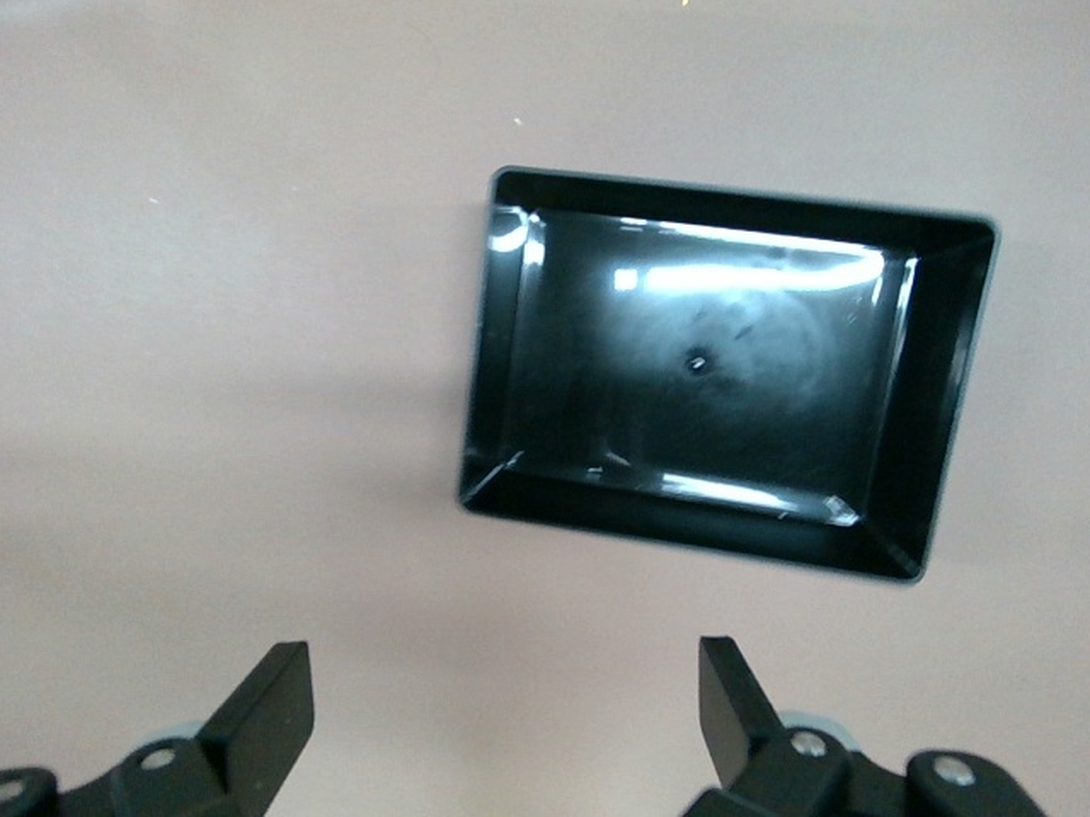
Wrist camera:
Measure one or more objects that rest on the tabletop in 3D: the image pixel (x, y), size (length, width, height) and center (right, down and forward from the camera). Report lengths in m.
- black plastic tray: [719, 370]; [0.341, 0.257, 0.070]; [0.117, -0.027, 0.501] m

